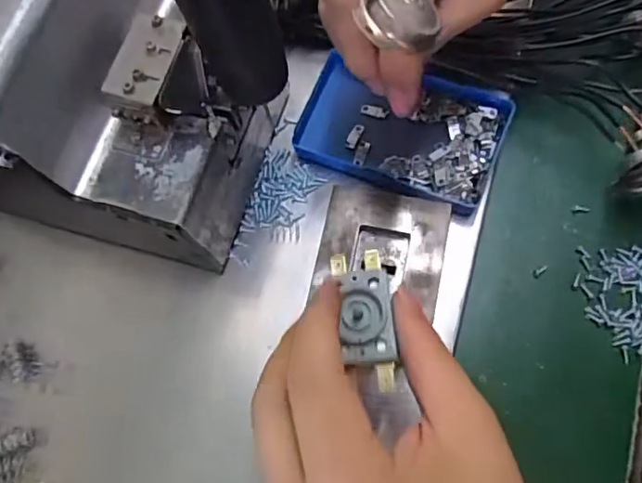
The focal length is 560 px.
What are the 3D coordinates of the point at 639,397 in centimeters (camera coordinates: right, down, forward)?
(17.2, 8.4, 30.3)

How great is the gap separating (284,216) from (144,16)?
130 millimetres

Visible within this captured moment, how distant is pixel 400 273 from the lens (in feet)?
0.963

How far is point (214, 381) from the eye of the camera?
31.3cm

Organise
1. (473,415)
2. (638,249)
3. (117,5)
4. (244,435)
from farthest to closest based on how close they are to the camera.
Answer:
(638,249), (244,435), (117,5), (473,415)

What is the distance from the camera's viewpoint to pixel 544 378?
311 millimetres

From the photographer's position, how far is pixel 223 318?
322 millimetres

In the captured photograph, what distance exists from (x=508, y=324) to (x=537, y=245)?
5.0 centimetres

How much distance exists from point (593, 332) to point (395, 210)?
133 millimetres

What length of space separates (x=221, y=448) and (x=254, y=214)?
0.428 ft

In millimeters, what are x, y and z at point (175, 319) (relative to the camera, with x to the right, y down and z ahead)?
(-85, 46, 329)

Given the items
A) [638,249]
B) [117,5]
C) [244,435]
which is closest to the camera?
[117,5]

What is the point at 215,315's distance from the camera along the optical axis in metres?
0.324

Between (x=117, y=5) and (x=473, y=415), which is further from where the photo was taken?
(x=117, y=5)

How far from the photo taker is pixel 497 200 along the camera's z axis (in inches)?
13.42

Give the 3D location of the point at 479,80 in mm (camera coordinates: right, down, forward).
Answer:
(94, -96, 335)

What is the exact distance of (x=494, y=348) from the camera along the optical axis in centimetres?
32.0

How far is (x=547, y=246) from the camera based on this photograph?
33.1 centimetres

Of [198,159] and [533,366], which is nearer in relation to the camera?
[198,159]

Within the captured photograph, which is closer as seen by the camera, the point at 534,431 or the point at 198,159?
the point at 198,159

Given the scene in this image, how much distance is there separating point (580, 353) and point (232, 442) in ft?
0.646

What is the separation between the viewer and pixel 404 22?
0.163 meters

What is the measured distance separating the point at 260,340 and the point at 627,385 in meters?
0.203
